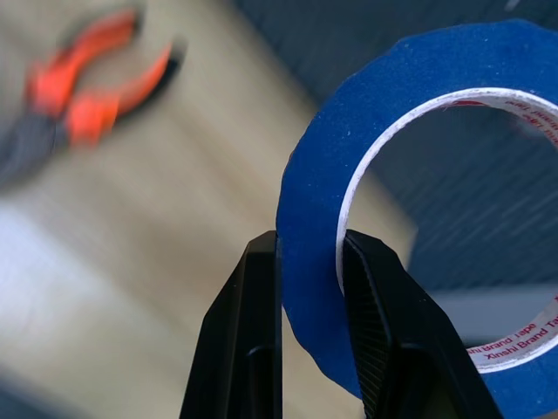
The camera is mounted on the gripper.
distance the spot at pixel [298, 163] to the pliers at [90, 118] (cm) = 18.7
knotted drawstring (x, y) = Not in view
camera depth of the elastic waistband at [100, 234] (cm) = Not visible
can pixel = Not in this picture
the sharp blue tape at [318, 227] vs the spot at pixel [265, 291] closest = spot at pixel [265, 291]
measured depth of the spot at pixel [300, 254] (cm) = 9.5
